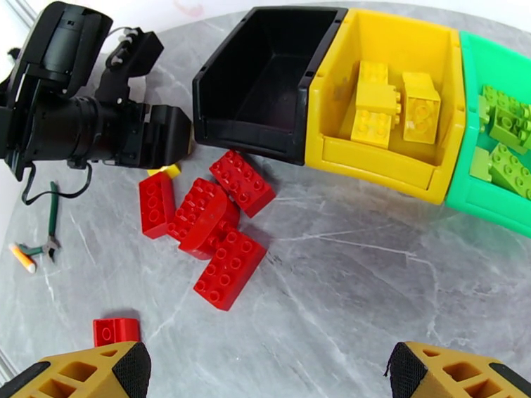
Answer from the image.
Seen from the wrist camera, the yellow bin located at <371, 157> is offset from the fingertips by 0.08 metres to the right.
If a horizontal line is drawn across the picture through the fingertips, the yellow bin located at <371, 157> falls above it.
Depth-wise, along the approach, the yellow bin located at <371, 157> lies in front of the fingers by 0.15 metres.
